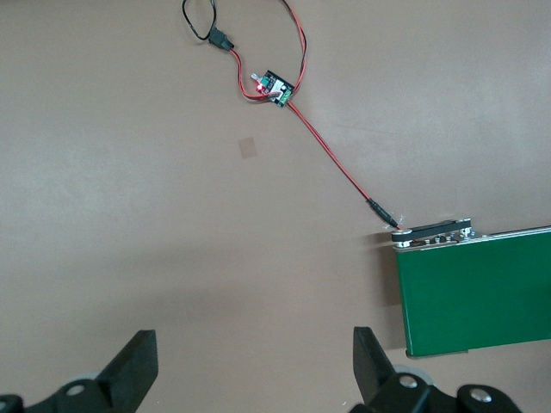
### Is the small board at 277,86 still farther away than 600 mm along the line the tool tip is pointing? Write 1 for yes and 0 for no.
0

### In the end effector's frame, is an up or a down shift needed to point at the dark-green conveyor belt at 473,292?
down

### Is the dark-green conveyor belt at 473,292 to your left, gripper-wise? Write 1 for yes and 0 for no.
0

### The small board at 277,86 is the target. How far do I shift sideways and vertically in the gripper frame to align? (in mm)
right 9 mm, up 216 mm

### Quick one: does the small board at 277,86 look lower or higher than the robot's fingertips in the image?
higher

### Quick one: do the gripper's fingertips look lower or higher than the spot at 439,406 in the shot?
higher

